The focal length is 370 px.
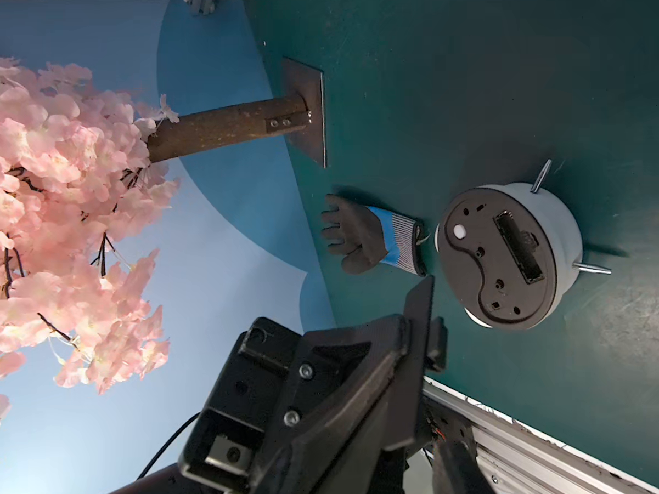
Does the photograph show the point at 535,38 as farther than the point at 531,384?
No

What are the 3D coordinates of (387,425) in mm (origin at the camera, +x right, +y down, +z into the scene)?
(20, 57, 122)

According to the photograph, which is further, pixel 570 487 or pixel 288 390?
pixel 570 487

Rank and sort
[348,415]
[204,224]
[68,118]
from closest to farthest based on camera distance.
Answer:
[348,415], [68,118], [204,224]

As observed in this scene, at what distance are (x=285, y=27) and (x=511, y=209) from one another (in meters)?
0.495

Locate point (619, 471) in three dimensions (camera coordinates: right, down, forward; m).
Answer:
(0.253, 0.184, 0.295)

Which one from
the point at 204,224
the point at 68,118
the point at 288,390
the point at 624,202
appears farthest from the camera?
the point at 204,224

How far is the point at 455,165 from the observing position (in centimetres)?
36.7

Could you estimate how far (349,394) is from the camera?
135 mm

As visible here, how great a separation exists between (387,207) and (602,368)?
11.56 inches

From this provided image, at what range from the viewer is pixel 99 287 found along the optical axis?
0.443m

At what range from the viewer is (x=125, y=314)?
421 mm

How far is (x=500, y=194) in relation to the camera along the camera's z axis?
27.1cm

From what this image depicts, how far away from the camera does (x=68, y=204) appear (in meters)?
0.490

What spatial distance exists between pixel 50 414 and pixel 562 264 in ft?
2.558

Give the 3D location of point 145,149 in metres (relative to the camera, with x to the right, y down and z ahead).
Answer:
(-0.237, -0.118, 0.511)

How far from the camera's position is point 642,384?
0.259 meters

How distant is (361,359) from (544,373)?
10.96 inches

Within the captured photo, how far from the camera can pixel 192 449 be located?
0.158 meters

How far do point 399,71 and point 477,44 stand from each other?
0.346 feet

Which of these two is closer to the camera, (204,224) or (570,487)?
(570,487)

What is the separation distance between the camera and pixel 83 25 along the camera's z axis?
0.651m

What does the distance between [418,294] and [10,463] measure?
789mm
